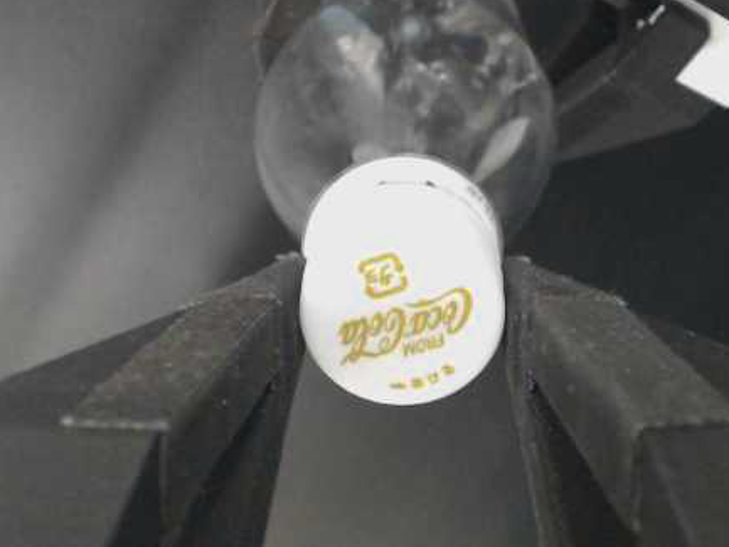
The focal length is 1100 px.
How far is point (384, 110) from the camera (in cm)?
20.0
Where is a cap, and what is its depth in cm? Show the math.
Location: (401, 293)
Endpoints: (402, 155), (402, 404)
Size in the image = 404 - 155 = 249 px
True size ≈ 3.8 cm
Depth = focal length * true size / size in the image = 1100 * 3.8 / 249 = 16.8 cm
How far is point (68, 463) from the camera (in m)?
0.082
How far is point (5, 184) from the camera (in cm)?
35.8
